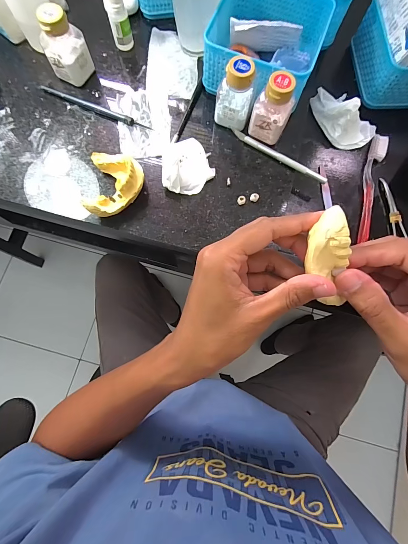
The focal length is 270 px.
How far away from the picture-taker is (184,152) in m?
0.331

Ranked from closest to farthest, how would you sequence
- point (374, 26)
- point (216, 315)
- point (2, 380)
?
point (216, 315) → point (374, 26) → point (2, 380)

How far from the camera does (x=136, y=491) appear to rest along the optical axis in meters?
0.223

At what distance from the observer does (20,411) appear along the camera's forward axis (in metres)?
0.406

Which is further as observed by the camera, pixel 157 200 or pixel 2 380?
pixel 2 380

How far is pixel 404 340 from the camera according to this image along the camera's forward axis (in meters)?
0.167

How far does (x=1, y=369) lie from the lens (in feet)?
3.938

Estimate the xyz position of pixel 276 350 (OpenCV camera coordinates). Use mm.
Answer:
(245, 263, 911)

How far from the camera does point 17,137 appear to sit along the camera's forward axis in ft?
1.111

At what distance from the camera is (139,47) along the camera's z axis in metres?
0.380

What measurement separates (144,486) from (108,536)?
2.04 inches

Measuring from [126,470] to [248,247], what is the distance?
0.238 metres

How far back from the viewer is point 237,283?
190 millimetres

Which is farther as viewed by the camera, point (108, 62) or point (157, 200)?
point (108, 62)

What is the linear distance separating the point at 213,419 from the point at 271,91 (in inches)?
15.86

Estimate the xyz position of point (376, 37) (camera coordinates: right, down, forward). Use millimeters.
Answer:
(226, -307, 355)

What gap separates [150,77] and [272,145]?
189mm

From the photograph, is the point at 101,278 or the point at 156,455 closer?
the point at 156,455

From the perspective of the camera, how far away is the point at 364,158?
0.374 m

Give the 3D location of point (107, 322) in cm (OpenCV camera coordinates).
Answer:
(-21.1, 11.0, 59.1)

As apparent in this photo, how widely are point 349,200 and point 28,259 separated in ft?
3.446

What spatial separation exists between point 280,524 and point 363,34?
581mm

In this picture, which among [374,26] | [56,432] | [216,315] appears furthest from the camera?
[374,26]
